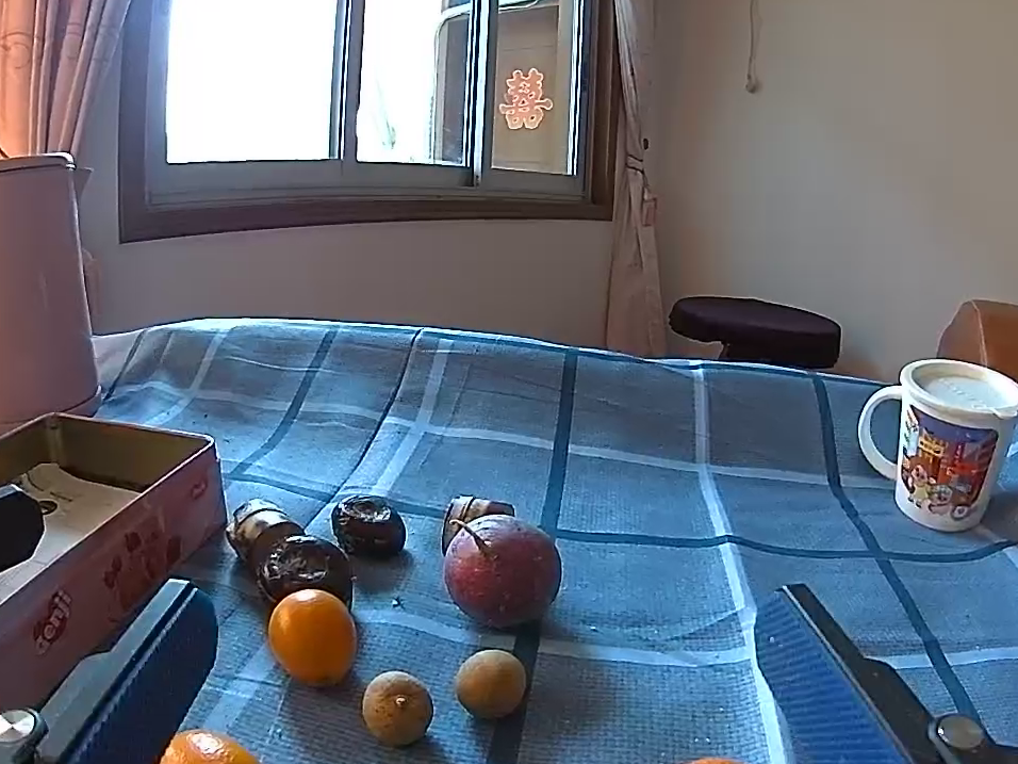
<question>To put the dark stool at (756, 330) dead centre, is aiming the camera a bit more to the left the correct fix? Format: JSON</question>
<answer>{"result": "no"}</answer>
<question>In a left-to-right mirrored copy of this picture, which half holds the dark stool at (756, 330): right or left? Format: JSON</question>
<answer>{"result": "left"}</answer>
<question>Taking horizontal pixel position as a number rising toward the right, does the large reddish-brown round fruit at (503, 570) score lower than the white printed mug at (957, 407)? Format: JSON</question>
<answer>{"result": "yes"}</answer>
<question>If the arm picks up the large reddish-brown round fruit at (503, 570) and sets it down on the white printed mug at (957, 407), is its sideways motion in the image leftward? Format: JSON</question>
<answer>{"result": "no"}</answer>
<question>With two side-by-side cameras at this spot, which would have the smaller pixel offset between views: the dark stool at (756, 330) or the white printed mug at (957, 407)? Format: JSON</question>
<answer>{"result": "the dark stool"}</answer>
